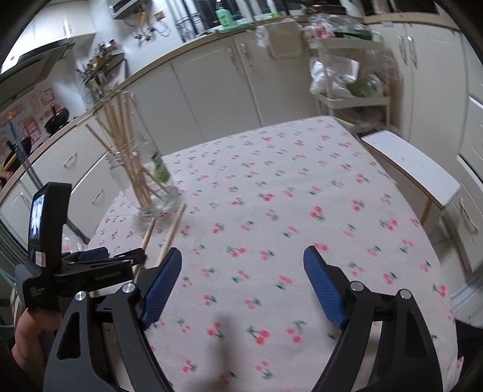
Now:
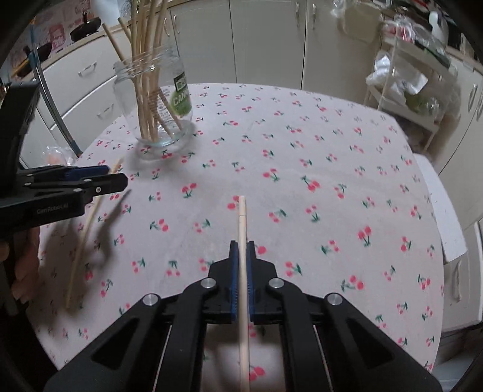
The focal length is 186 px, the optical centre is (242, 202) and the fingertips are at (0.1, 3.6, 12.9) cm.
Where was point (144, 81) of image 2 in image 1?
[132, 165]
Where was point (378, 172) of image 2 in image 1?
[320, 165]
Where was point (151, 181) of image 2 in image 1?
[158, 234]
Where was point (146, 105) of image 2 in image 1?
[138, 181]
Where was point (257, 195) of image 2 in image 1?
[230, 218]
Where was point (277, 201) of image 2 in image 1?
[244, 216]
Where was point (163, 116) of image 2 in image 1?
[152, 187]
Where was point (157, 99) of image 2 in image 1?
[144, 175]
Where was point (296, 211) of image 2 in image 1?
[259, 218]
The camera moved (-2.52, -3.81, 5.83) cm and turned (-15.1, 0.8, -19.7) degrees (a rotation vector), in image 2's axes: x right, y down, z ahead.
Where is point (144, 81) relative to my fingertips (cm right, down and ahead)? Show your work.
In image 1: (132, 165)
Lens distortion: too large to triangulate
Depth by eye ≈ 13.3 cm
Right of the camera ≈ -9.5 cm
Down from the camera ≈ -11.7 cm
Offset = (right, down, depth) − fingertips = (-9.5, -11.7, 13.3) − (0.1, 3.6, 12.9) = (-9.6, -15.3, 0.4) cm
Between the fingers? no
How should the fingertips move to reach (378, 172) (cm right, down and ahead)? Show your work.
In image 1: (320, 165)
Lens distortion: too large to triangulate
Depth by eye ≈ 16.2 cm
Right of the camera ≈ 14.8 cm
Down from the camera ≈ -3.3 cm
Offset = (right, down, depth) − fingertips = (14.8, -3.3, 16.2) − (0.1, 3.6, 12.9) = (14.7, -6.9, 3.3) cm
Between the fingers? no
